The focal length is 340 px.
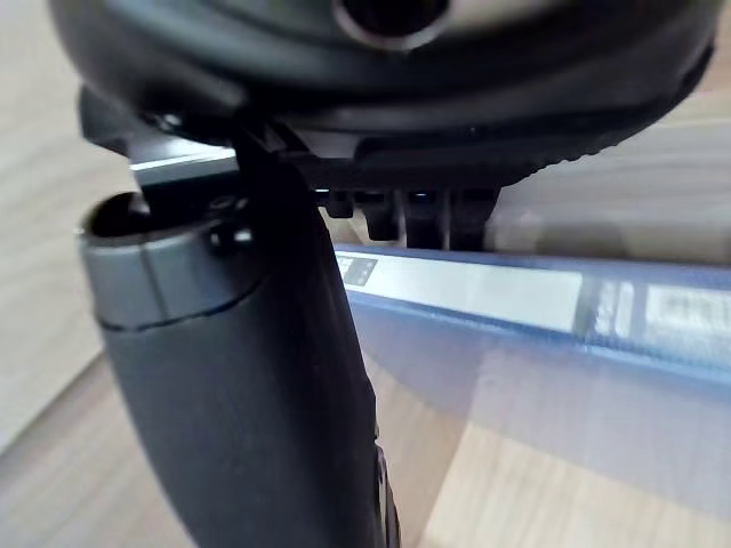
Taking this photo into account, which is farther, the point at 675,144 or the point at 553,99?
the point at 675,144

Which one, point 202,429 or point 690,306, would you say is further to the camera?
point 690,306

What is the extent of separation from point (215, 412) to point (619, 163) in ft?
0.533

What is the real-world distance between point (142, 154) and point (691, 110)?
170 millimetres

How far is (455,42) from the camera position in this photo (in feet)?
0.129

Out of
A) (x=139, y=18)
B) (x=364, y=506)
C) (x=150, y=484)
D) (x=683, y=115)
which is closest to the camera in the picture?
(x=139, y=18)

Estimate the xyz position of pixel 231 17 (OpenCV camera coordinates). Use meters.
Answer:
(-0.015, -0.028, 0.036)

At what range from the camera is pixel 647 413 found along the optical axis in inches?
3.90

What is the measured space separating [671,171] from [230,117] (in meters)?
0.158

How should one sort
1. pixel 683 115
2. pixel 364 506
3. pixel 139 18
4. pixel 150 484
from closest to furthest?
1. pixel 139 18
2. pixel 364 506
3. pixel 683 115
4. pixel 150 484

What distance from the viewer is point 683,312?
8.2 cm

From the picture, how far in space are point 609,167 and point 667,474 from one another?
0.144 m

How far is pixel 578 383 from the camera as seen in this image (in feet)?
0.324

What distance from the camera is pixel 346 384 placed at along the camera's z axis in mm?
69

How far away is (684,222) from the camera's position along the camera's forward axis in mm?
134

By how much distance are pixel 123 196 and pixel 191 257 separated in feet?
0.069

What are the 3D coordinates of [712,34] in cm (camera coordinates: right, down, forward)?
(4.5, -3.3, 4.3)

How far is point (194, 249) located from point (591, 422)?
132mm

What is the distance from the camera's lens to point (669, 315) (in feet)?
0.272

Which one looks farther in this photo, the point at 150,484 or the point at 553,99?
the point at 150,484

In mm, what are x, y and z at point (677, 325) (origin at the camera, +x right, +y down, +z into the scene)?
(73, 11, 82)

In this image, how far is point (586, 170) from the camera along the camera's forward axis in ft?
0.464

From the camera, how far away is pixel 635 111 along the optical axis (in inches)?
1.98
